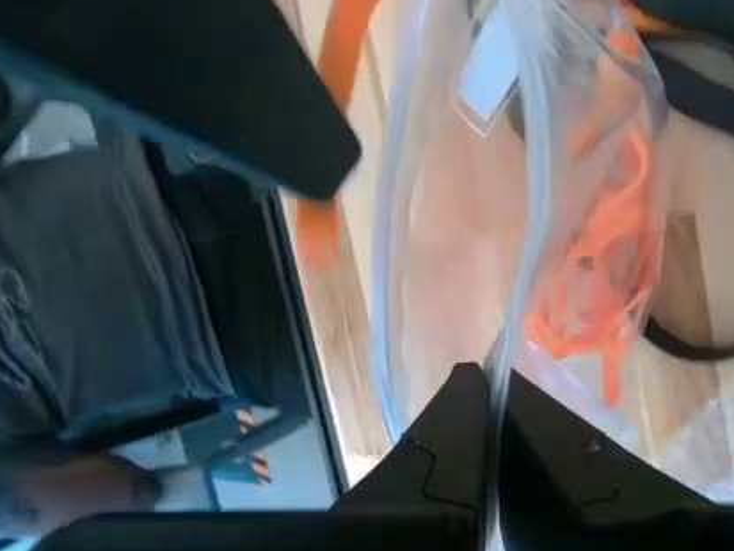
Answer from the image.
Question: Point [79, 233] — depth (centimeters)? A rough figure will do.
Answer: 69 cm.

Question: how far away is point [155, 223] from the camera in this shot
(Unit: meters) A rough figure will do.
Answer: 0.70 m.

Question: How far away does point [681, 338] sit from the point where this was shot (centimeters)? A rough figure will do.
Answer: 21 cm.

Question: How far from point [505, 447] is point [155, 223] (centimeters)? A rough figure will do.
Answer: 67 cm.

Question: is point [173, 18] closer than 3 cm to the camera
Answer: Nope.

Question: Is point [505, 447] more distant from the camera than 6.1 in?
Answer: Nope.

